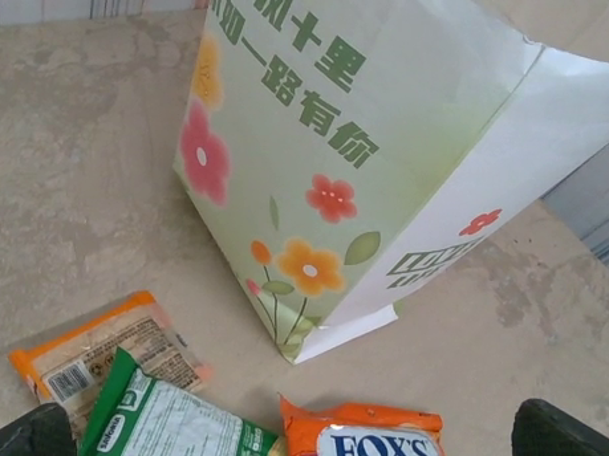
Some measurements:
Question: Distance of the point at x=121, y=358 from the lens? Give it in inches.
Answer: 11.7 in.

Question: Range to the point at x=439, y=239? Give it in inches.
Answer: 11.5 in.

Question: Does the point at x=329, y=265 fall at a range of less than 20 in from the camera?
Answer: yep

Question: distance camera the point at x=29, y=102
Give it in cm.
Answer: Approximately 40.9 cm.

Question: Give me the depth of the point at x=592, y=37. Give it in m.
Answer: It's 0.304 m away.

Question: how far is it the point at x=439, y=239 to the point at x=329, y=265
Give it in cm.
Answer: Roughly 6.4 cm.

